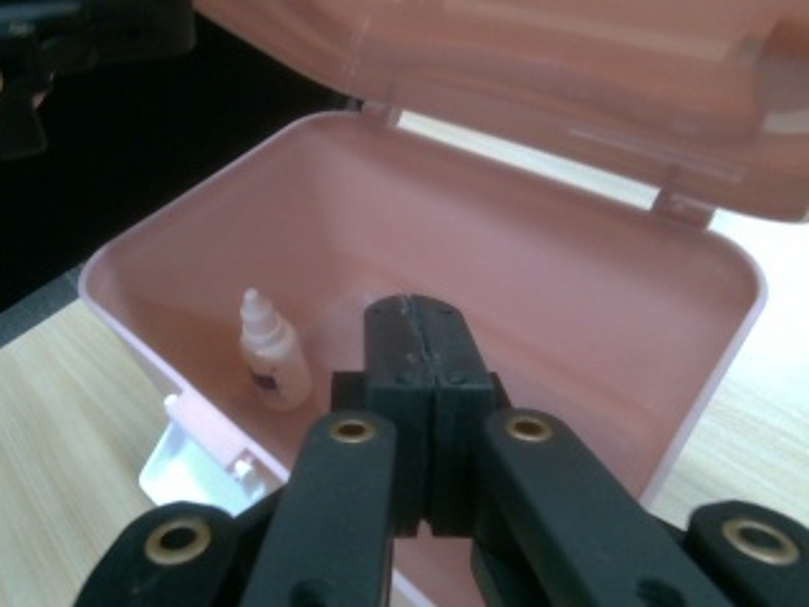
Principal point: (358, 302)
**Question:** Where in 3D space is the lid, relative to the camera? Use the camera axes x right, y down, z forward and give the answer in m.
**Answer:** (0.114, -0.067, 0.174)

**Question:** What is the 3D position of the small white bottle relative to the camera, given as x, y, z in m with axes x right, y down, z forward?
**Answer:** (-0.043, 0.024, 0.276)

